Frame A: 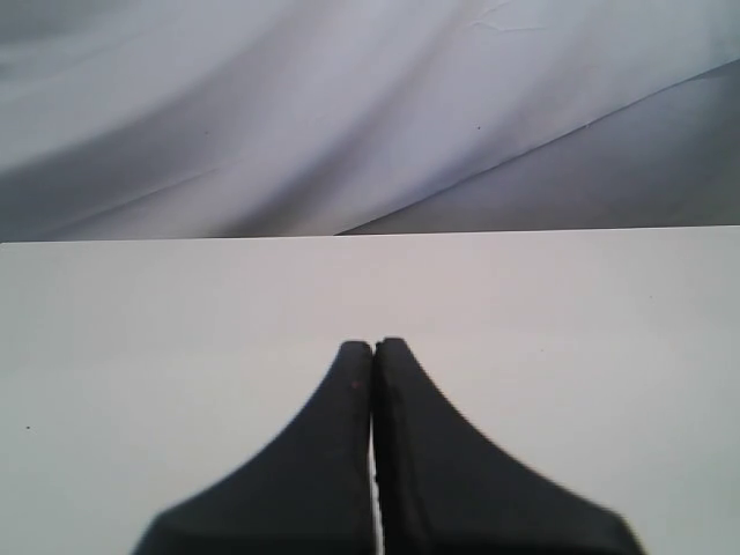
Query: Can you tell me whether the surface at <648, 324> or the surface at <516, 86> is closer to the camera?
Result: The nearer to the camera, of the surface at <648, 324> and the surface at <516, 86>, is the surface at <648, 324>.
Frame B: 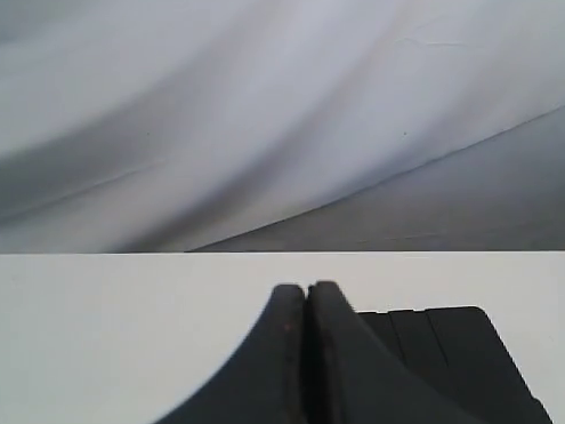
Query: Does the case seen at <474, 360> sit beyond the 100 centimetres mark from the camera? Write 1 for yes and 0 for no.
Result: 0
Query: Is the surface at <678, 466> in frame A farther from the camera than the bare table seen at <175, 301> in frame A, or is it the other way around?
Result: Of the surface at <678, 466> in frame A and the bare table seen at <175, 301> in frame A, the one with the larger depth is the bare table seen at <175, 301> in frame A.
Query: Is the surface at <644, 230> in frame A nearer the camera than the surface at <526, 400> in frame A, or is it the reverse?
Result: Comparing the surface at <644, 230> in frame A with the surface at <526, 400> in frame A, the nearer to the camera is the surface at <526, 400> in frame A.
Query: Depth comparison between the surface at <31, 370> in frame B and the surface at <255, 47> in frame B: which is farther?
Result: Of the surface at <31, 370> in frame B and the surface at <255, 47> in frame B, the one sitting further away is the surface at <255, 47> in frame B.
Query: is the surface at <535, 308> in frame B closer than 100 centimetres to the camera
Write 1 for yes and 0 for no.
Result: 1
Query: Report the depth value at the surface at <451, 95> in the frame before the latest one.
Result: The surface at <451, 95> in the frame before the latest one appears at a camera distance of 86.7 centimetres.
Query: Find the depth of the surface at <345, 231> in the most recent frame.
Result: The picture puts the surface at <345, 231> in the most recent frame at a depth of 102.3 centimetres.
